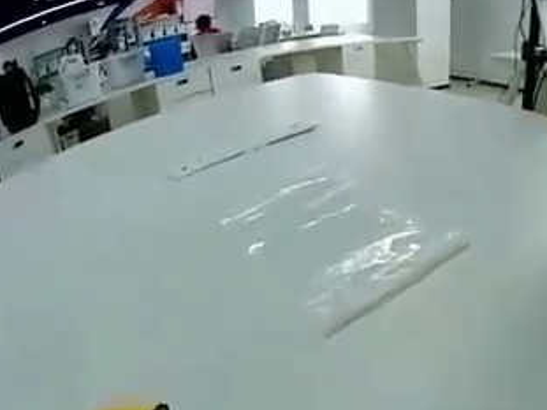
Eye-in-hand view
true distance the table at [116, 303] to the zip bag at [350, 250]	0.238 m
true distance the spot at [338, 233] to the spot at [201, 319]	0.166 m
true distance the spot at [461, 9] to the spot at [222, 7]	4.649 m
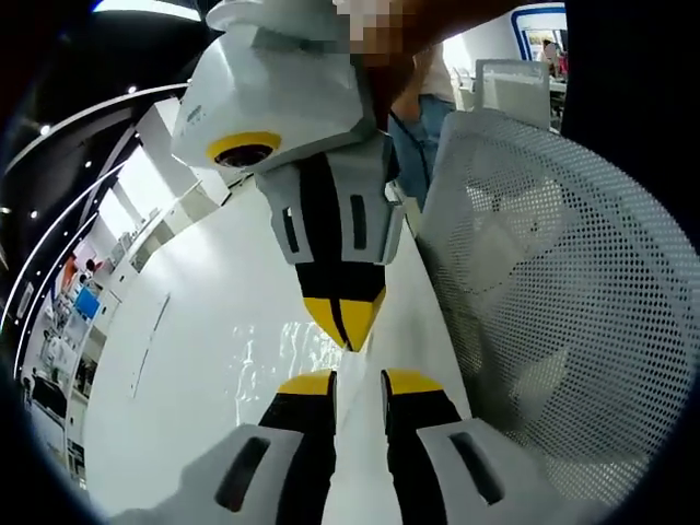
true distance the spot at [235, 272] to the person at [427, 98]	0.612 m
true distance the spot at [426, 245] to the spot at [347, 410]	0.207 m
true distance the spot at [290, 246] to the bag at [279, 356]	0.154 m
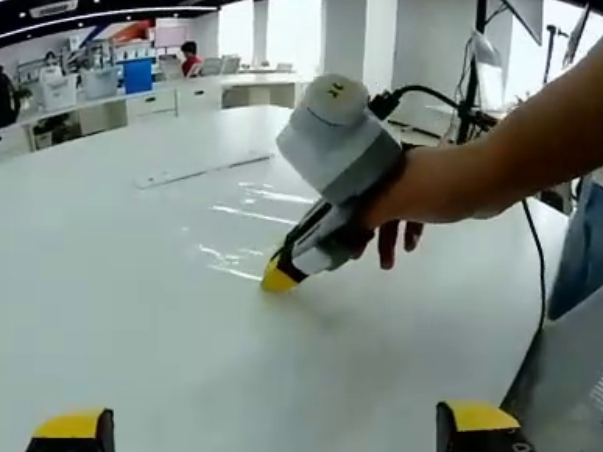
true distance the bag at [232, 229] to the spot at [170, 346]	0.202 m
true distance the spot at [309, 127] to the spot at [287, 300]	0.173 m
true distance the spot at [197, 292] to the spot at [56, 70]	5.697 m
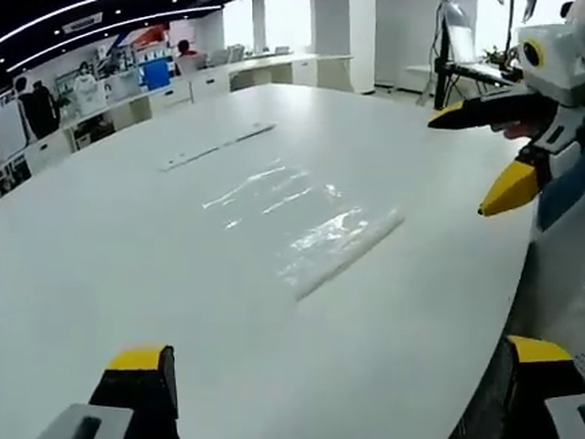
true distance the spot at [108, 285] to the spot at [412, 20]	5.141 m
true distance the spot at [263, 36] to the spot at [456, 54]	5.993 m
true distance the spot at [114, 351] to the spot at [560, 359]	0.309 m
